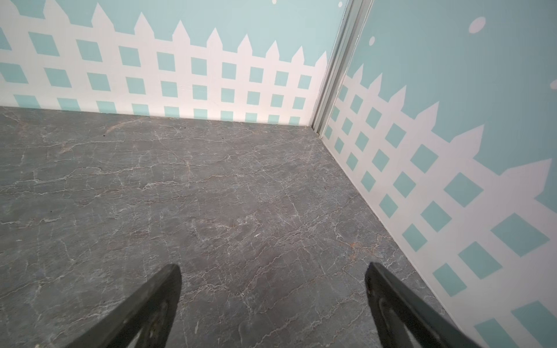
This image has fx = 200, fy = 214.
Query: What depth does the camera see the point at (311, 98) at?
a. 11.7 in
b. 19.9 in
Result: b
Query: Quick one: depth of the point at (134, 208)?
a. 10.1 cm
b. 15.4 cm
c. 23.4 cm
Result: c
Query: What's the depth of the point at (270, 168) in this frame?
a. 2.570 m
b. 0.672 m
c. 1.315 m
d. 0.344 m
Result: d
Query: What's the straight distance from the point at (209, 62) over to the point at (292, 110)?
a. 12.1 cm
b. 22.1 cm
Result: b
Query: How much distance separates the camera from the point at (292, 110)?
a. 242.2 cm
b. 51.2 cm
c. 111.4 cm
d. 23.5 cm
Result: b
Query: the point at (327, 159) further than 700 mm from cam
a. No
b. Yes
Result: a
